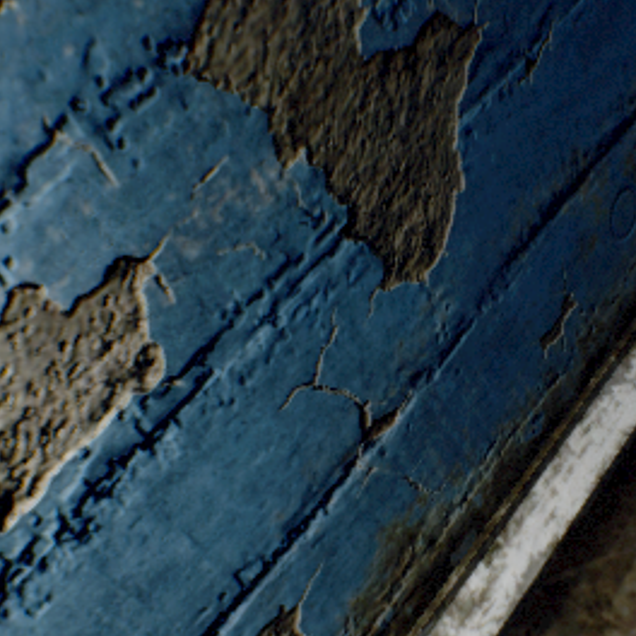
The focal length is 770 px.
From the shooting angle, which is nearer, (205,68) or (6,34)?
(6,34)

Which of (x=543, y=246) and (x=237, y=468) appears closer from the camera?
(x=237, y=468)

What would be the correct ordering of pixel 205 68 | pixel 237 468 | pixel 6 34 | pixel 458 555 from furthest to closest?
pixel 458 555 → pixel 237 468 → pixel 205 68 → pixel 6 34

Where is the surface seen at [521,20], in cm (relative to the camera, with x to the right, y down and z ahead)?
(35, -50, 132)

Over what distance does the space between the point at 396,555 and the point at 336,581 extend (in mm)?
147

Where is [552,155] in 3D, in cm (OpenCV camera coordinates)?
(46, -31, 146)

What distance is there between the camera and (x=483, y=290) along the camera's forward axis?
1.41 m

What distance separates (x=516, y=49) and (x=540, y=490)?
2.99ft

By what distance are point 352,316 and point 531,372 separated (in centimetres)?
53

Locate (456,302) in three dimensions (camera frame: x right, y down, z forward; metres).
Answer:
(0.26, -0.02, 1.37)

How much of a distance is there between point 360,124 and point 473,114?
248mm

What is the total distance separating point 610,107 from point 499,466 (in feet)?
2.54

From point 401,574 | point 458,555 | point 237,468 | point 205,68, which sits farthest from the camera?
point 458,555

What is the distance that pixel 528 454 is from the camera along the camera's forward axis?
1.64 meters

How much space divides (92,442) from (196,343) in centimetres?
18

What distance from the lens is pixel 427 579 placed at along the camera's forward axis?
4.93ft

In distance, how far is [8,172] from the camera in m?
0.89

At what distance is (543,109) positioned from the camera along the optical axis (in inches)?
55.4

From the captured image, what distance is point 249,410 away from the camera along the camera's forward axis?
1140 mm

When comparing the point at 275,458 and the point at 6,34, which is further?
the point at 275,458

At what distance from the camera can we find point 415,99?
121cm

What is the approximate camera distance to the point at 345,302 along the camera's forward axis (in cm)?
121

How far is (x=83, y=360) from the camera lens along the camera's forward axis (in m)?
0.98
